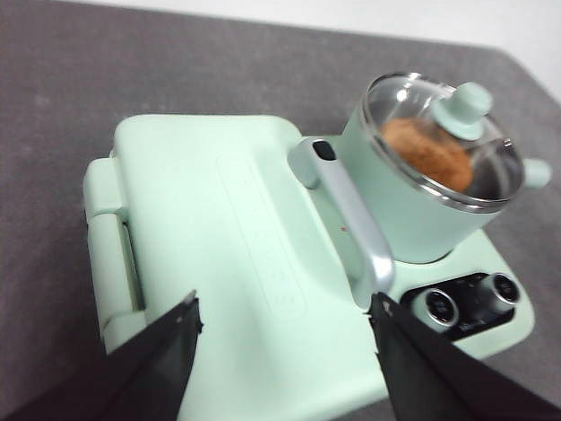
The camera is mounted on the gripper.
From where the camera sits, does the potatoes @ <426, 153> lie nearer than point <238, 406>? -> no
